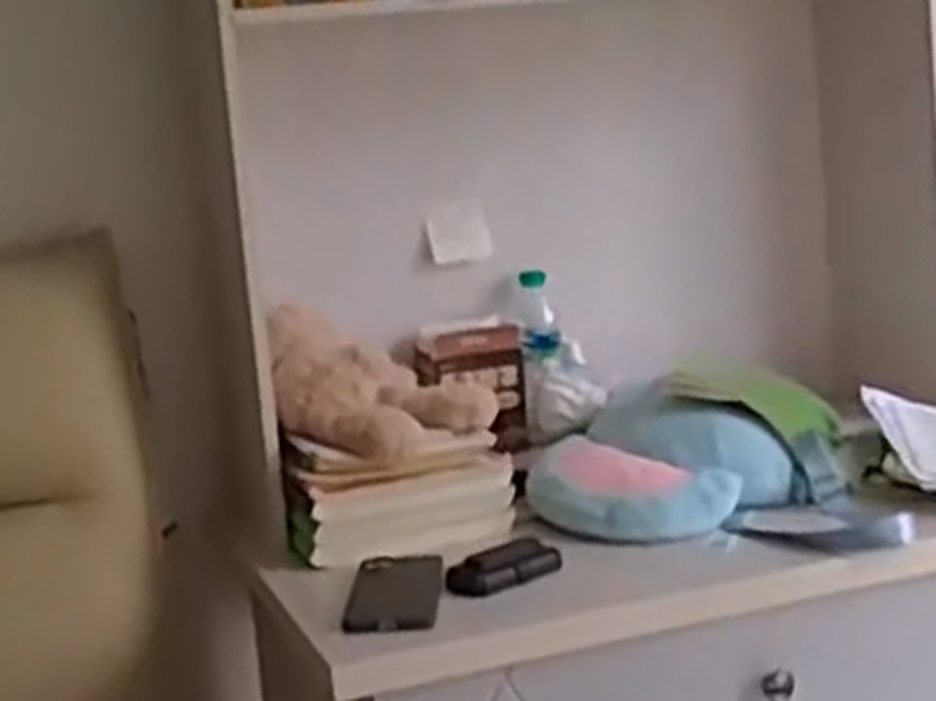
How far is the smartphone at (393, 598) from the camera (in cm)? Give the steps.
Edge pixels: (348, 594), (442, 594)
Physical size parallel to the image plane: about 8.3 cm
Apparent size = 442 - 348 = 94 px
Focal length: about 1360 px
Depth = focal length * physical size / apparent size = 1360 * 8.3 / 94 = 120.1 cm
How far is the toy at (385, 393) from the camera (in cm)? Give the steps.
Edge pixels: (267, 315), (496, 416)
Physical size parallel to the image plane: about 25.4 cm
Apparent size = sqrt((496 - 267)^2 + (416 - 315)^2) = 250 px
Depth = focal length * physical size / apparent size = 1360 * 25.4 / 250 = 138.2 cm
